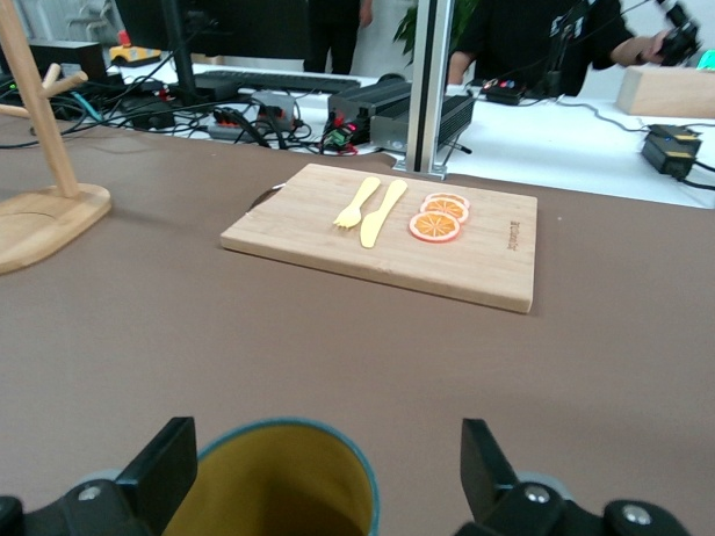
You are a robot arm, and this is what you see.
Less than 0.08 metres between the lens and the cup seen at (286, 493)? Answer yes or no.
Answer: no
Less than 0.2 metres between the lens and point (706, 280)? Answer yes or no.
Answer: no
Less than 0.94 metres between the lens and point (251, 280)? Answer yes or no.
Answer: yes
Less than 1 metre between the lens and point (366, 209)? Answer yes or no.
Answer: yes
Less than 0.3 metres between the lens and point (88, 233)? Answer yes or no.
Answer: no
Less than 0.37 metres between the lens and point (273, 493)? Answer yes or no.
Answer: yes
